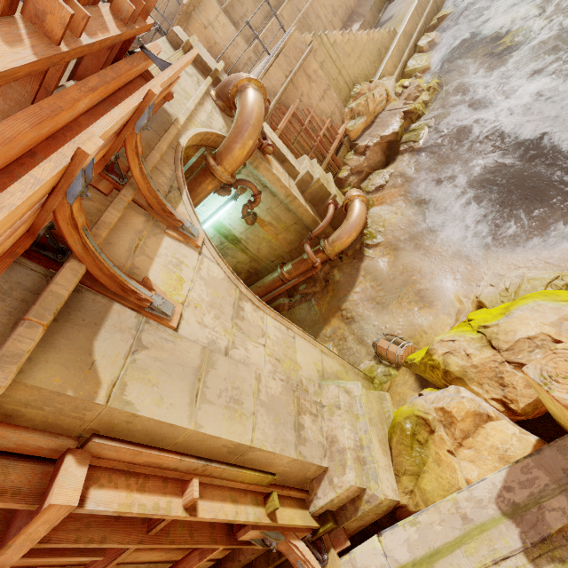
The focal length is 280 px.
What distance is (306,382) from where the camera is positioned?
12.6ft

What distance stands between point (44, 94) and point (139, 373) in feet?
8.45

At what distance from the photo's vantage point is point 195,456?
84.5 inches

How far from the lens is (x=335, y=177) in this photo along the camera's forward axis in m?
9.79

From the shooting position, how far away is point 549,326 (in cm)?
372

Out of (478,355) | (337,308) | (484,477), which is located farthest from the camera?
(337,308)

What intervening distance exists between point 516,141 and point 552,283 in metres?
5.17

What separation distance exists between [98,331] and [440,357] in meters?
4.45

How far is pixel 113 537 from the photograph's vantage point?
1.98m

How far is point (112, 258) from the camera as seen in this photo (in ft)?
7.99

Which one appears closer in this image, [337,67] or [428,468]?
[428,468]

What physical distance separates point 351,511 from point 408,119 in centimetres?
1136

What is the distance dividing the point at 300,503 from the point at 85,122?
4.28 m

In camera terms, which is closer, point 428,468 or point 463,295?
point 428,468

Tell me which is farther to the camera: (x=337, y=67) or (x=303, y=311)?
(x=337, y=67)

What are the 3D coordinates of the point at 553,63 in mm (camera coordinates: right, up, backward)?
(7654, 6267, -8070)

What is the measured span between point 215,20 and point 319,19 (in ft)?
20.0

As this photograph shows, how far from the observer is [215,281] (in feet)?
10.9

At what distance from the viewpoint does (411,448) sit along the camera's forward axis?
339 cm

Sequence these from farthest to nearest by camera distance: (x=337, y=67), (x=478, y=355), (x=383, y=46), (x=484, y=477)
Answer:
(x=383, y=46) → (x=337, y=67) → (x=478, y=355) → (x=484, y=477)

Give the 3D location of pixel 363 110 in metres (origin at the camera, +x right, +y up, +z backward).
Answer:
(2.82, 6.17, -10.09)

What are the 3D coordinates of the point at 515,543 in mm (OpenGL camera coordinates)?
(1917, -2153, -2355)

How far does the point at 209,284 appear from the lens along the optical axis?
127 inches
